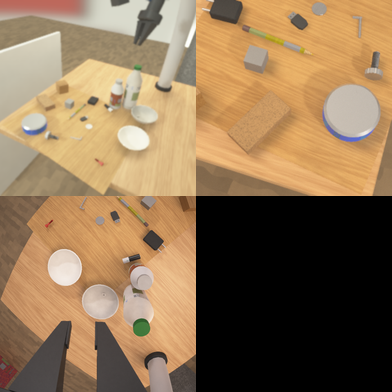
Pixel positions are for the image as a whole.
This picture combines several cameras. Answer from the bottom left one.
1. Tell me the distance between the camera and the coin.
Approximately 364 mm.
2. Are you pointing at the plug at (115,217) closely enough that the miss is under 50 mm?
No
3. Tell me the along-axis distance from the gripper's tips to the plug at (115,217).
The plug at (115,217): 326 mm.
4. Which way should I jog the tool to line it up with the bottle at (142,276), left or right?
That's right.
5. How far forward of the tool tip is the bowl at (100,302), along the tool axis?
I'd say 245 mm.
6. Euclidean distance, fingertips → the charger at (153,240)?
About 321 mm.
